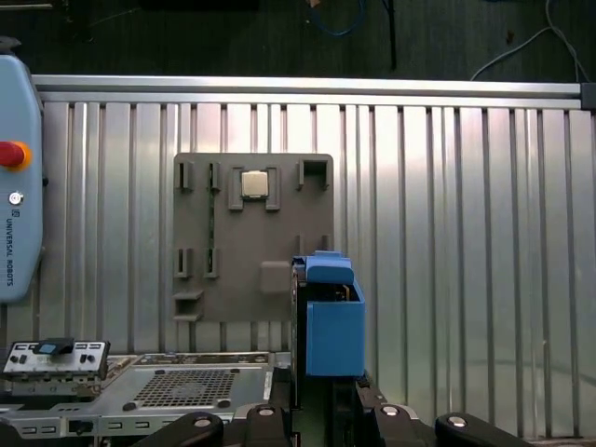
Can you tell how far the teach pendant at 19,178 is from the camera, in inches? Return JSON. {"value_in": 17.0}
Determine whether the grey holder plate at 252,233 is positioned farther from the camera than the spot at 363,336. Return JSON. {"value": true}
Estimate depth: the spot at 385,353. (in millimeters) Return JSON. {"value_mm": 486}
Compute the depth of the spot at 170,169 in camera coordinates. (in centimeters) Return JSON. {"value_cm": 48.0}
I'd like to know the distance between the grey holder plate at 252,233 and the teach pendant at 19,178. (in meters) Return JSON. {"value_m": 0.283}
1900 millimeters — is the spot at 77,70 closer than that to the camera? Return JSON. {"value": true}
